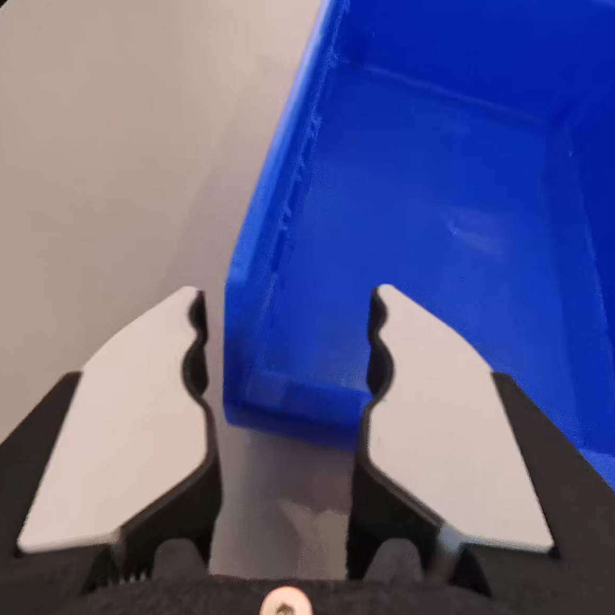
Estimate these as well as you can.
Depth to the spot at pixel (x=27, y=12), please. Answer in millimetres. About 281 mm from the camera.
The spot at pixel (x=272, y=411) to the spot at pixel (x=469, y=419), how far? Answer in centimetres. Somewhere around 7.1 cm.
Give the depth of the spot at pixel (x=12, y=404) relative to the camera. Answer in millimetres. The depth is 166 mm.
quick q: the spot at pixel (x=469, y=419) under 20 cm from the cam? Yes
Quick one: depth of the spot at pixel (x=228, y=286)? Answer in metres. I'd estimate 0.100 m.
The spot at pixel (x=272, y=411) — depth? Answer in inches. Maybe 5.4 in.
